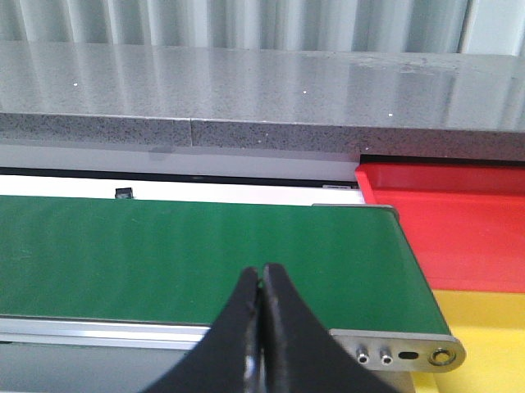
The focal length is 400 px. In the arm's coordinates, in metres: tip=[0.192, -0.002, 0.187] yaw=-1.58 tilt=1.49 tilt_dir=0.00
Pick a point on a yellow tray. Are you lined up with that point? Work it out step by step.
Yellow tray: at (486, 319)
Spot straight below the gripper: below the picture
Offset right in the picture ≈ 0.174 m
Offset up in the picture ≈ 0.165 m
Picture right, in the arm's axes = (cos(yaw), sin(yaw)) = (cos(-1.58), sin(-1.58)) = (-0.009, -1.000)
Picture up, in the arm's axes = (-sin(yaw), cos(yaw)) = (1.000, -0.009)
Move = offset right * picture right + offset up * picture up = 0.174 * (-0.009, -1.000) + 0.165 * (1.000, -0.009) = (0.163, -0.175) m
Target = tip + move = (0.192, -0.002) + (0.163, -0.175) = (0.355, -0.177) m
Length of the move = sqrt(0.163^2 + (-0.175)^2) = 0.239 m
Lined up (within 0.02 m)? 0.239 >= 0.02, so no
